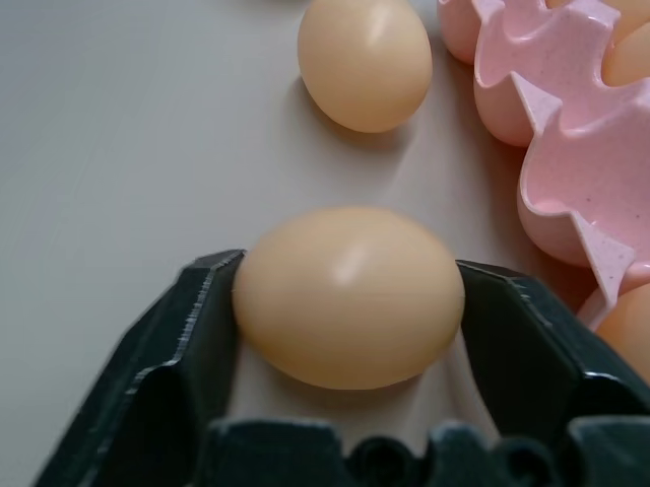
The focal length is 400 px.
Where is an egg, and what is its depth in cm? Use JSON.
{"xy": [348, 294], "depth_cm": 7.2}
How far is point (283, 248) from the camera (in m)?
0.079
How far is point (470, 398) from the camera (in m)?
0.097
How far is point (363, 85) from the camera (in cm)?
10.7
